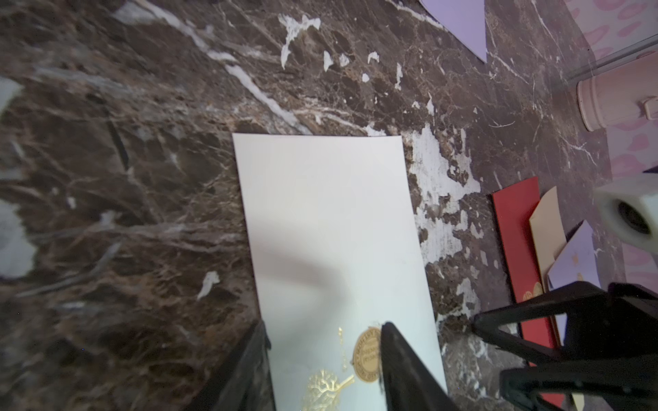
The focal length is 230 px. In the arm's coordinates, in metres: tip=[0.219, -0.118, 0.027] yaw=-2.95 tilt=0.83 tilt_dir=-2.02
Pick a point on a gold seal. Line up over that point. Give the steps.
Gold seal: pixel (366, 360)
Where the gripper would land: (303, 324)
Gap right in the picture ≈ 0.038 m
Gap up in the picture ≈ -0.024 m
Picture right, in the arm's axes = (cos(yaw), sin(yaw)) = (cos(-2.95), sin(-2.95)) = (-0.982, -0.190)
Picture up, in the arm's axes = (-sin(yaw), cos(yaw)) = (0.190, -0.982)
Move = gap right × picture right + gap up × picture up = 0.038 × (-0.982, -0.190) + (-0.024) × (0.190, -0.982) = (-0.042, 0.016) m
New position = tip + move = (0.219, -0.118) + (-0.042, 0.016) = (0.177, -0.102) m
Distance to move = √((-0.042)² + 0.016²) = 0.045 m
Lined up already (within 0.02 m)? 0.045 ≥ 0.02, so no
